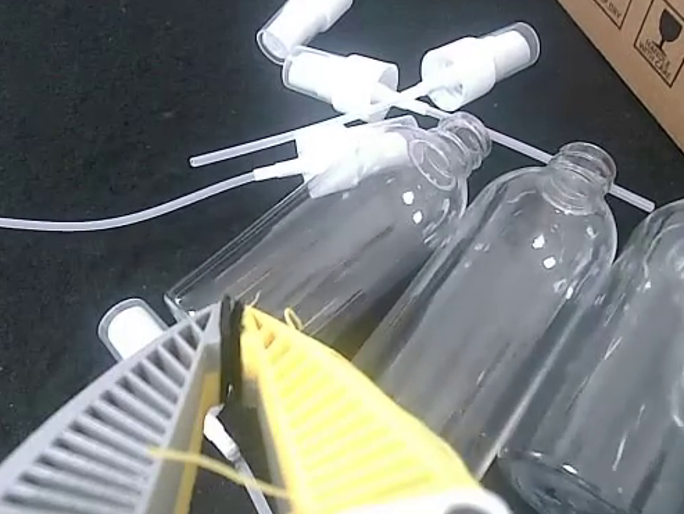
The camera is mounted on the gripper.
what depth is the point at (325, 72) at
About 248 millimeters
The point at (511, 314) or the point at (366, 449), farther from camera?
The point at (511, 314)
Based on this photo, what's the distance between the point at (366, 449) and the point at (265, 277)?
About 112 millimeters
